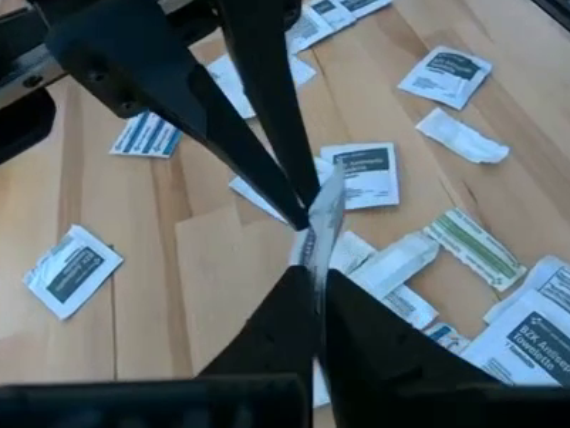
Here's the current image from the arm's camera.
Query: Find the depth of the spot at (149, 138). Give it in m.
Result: approx. 0.361 m
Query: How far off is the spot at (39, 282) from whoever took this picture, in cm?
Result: approx. 30.1 cm
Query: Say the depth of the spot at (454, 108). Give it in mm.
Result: approx. 316 mm
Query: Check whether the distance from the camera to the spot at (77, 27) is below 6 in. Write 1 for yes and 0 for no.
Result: 1
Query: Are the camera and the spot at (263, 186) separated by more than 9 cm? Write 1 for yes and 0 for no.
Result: 1
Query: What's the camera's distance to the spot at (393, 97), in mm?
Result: approx. 335 mm
